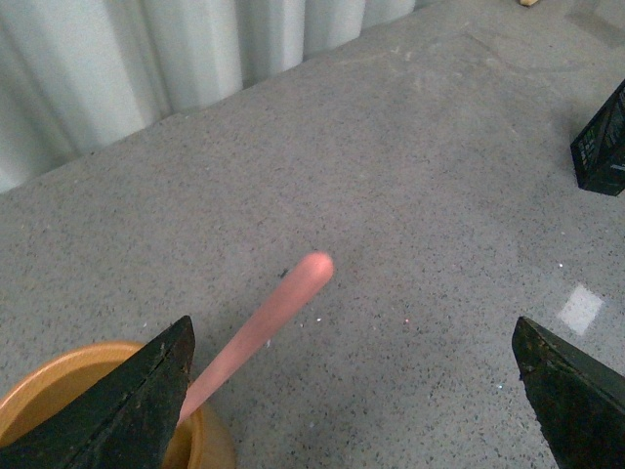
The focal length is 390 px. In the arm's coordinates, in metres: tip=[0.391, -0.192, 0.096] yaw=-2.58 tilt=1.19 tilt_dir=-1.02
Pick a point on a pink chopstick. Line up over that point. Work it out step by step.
Pink chopstick: at (265, 327)
Going straight down, the gripper lands at: (317, 457)
Gap right in the image ≈ -0.022 m
Gap up in the image ≈ 0.004 m
Image right, in the arm's axes = (cos(yaw), sin(yaw)) = (cos(-2.58), sin(-2.58)) = (-0.846, -0.533)
Image up, in the arm's axes = (-sin(yaw), cos(yaw)) = (0.533, -0.846)
Move = gap right × image right + gap up × image up = -0.022 × (-0.846, -0.533) + 0.004 × (0.533, -0.846) = (0.021, 0.008) m
New position = tip + move = (0.391, -0.192) + (0.021, 0.008) = (0.412, -0.184) m
Distance to move = √(0.021² + 0.008²) = 0.022 m
Lined up before the move (within 0.02 m)? 0.022 ≥ 0.02, so no
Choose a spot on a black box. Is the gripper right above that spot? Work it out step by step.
Black box: at (601, 147)
Going straight down, the gripper lands at: (317, 457)
Gap right in the image ≈ 0.295 m
Gap up in the image ≈ 0.282 m
Image right, in the arm's axes = (cos(yaw), sin(yaw)) = (cos(-2.58), sin(-2.58)) = (-0.846, -0.533)
Image up, in the arm's axes = (-sin(yaw), cos(yaw)) = (0.533, -0.846)
Move = gap right × image right + gap up × image up = 0.295 × (-0.846, -0.533) + 0.282 × (0.533, -0.846) = (-0.099, -0.396) m
New position = tip + move = (0.391, -0.192) + (-0.099, -0.396) = (0.292, -0.588) m
Distance to move = √((-0.099)² + (-0.396)²) = 0.408 m
Lined up (within 0.02 m)? 0.408 ≥ 0.02, so no
